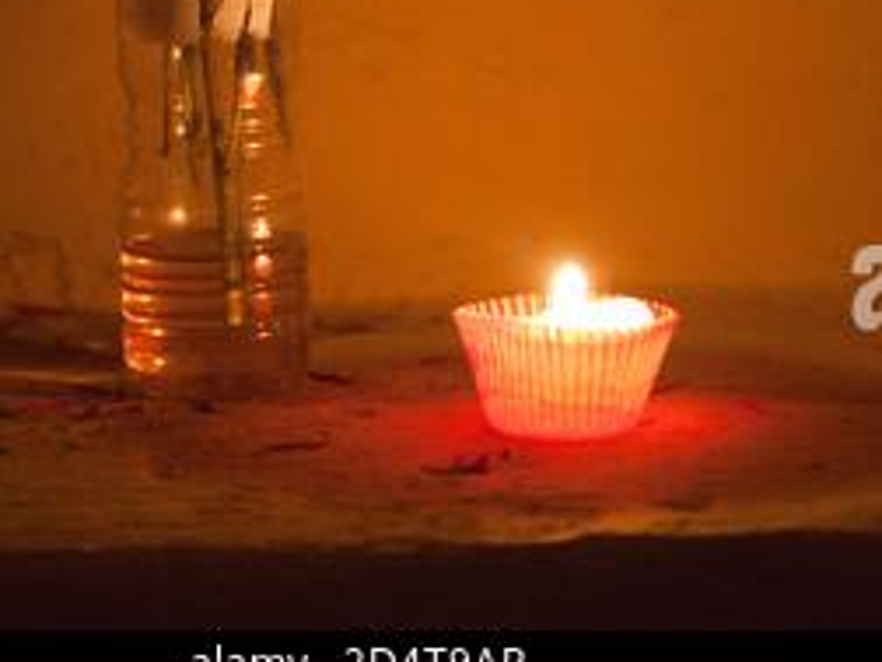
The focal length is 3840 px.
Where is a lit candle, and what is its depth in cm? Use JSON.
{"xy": [565, 359], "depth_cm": 126.2}
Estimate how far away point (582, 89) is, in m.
1.45
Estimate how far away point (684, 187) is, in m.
1.45
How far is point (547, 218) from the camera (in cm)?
145.4
